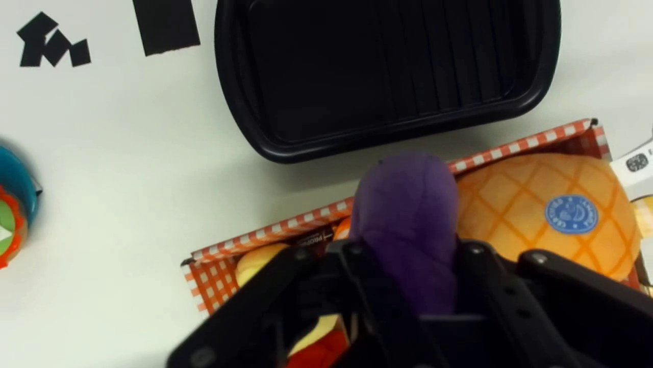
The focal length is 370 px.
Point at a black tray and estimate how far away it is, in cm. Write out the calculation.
Location: (356, 61)
Edge pixels: (220, 81), (551, 81)
Size in pixels = 551 - 220 = 331 px
Real size ~ 25.0 cm
Depth = focal length * real size / size in pixels = 370 * 25.0 / 331 = 27.9 cm
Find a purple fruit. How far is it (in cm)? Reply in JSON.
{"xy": [407, 214], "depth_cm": 13.6}
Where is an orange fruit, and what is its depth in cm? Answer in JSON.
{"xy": [535, 209], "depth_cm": 19.2}
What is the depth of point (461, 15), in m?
0.30
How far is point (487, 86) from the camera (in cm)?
30.2
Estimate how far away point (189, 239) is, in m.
0.34
